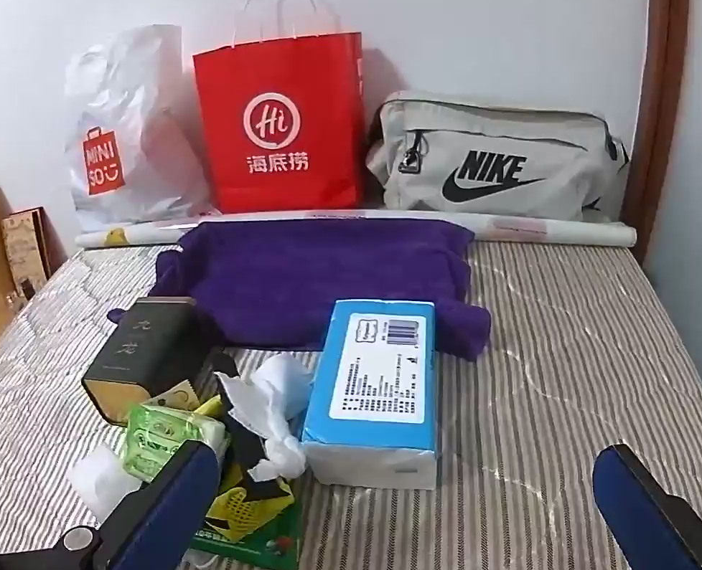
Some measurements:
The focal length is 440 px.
Prompt: Point (77,227) — depth?
[a] 212 centimetres
[b] 89 centimetres
[c] 137 centimetres
Response: b

Prompt: Depth of point (253,348) from the viewer?
[a] 23 centimetres
[b] 44 centimetres
[c] 86 centimetres
[d] 167 centimetres
Response: b

Prompt: How far is point (330,62) from where the picture was taken?
[a] 94 centimetres
[b] 55 centimetres
Response: b

Prompt: Compute the depth of point (466,224) in camera coordinates.
[a] 57 centimetres
[b] 109 centimetres
Response: a

Prompt: From the viewpoint of this shot, is point (216,39) under 40 centimetres away?
[a] Yes
[b] No
Response: b

Prompt: For this image, determine the depth of point (187,256).
[a] 33 centimetres
[b] 54 centimetres
Response: b

Prompt: Range to point (570,166)?
[a] 55 centimetres
[b] 119 centimetres
Response: a

